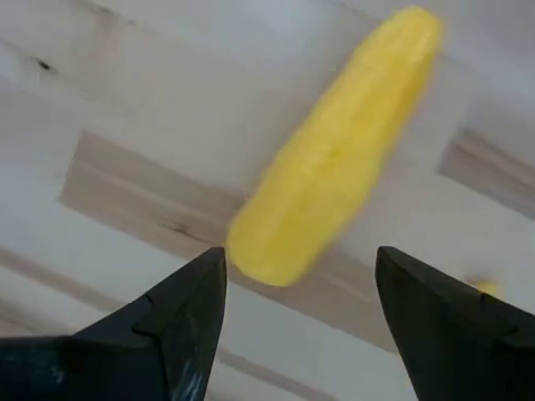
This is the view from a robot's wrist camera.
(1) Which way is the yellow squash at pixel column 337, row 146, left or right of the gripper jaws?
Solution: right
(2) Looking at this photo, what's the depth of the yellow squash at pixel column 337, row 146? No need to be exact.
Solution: 13cm
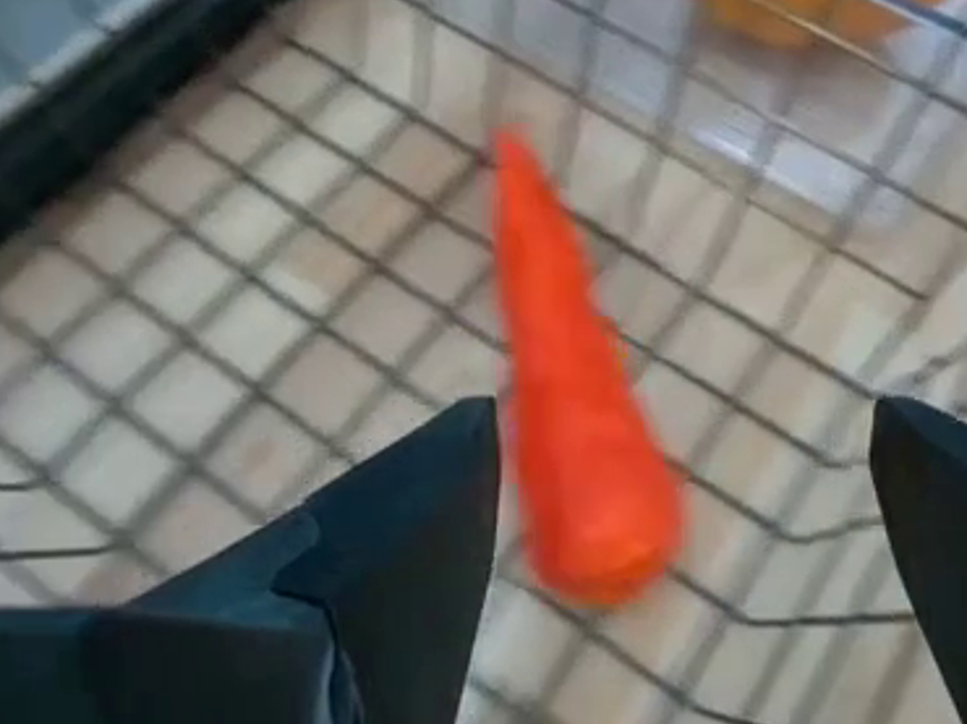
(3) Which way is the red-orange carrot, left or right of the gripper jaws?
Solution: left
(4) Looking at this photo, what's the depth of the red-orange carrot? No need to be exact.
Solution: 21cm
